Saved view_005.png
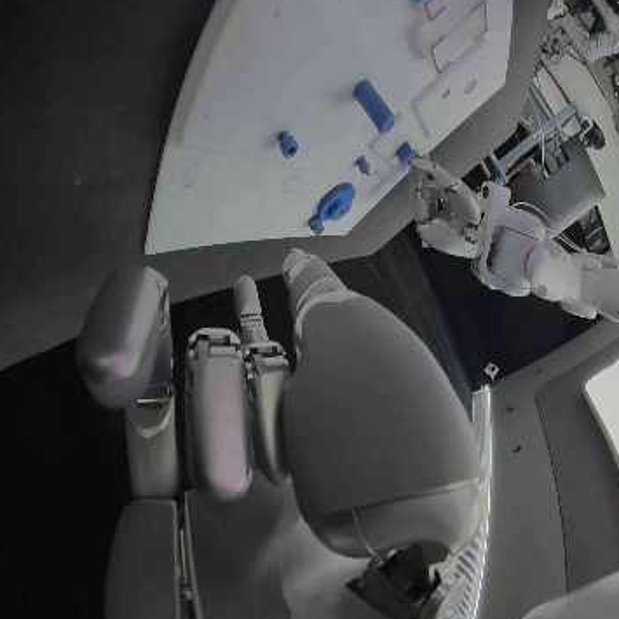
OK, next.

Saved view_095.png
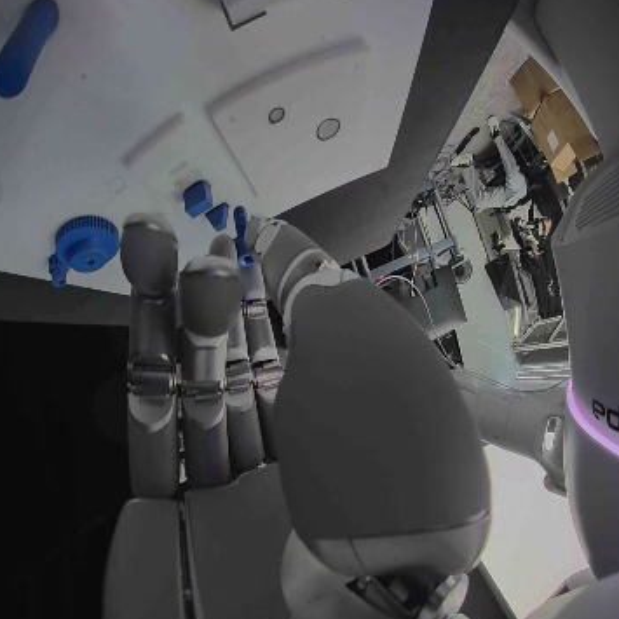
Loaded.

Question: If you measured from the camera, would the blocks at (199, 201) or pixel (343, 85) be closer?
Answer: Pixel (343, 85).

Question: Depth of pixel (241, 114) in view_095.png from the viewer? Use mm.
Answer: Roughly 137 millimetres.

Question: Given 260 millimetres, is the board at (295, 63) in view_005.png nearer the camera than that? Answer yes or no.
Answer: Yes

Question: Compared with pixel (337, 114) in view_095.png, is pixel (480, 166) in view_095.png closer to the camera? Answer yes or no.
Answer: No

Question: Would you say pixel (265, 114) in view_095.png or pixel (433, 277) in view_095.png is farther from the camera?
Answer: Pixel (433, 277) in view_095.png, I'd say.

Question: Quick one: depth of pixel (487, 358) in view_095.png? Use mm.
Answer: 2941 millimetres from the camera.

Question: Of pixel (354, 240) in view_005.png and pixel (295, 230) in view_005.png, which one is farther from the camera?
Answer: Pixel (354, 240) in view_005.png, it's more distant.

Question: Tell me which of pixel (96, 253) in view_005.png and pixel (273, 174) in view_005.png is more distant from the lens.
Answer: Looks like pixel (273, 174) in view_005.png.

